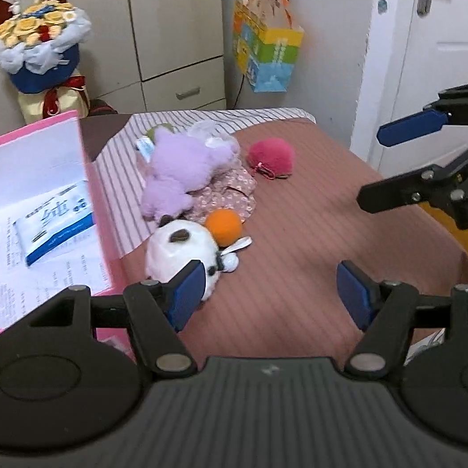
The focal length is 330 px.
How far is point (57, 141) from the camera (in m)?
0.367
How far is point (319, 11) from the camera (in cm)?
75.2
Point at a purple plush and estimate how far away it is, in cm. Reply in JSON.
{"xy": [182, 167], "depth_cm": 34.9}
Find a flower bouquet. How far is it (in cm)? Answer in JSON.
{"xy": [34, 42], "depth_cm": 52.9}
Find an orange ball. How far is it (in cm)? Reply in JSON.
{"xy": [224, 222], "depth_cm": 33.2}
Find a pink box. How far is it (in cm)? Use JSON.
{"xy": [32, 160], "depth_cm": 35.7}
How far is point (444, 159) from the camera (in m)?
1.228
